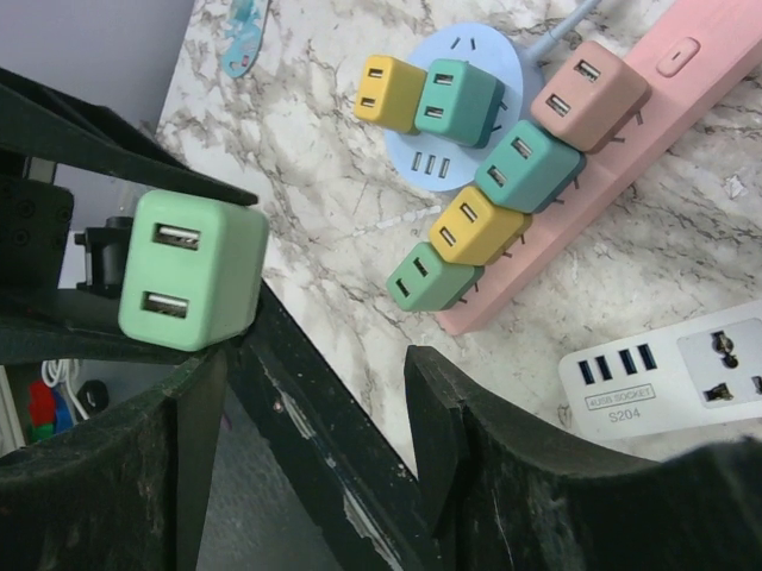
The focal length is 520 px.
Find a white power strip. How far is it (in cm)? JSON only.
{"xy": [742, 363], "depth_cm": 22.5}
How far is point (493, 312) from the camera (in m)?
0.33
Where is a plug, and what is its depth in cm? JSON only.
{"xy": [198, 237], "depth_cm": 13.2}
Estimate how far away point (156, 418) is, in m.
0.09
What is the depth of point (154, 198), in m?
0.13
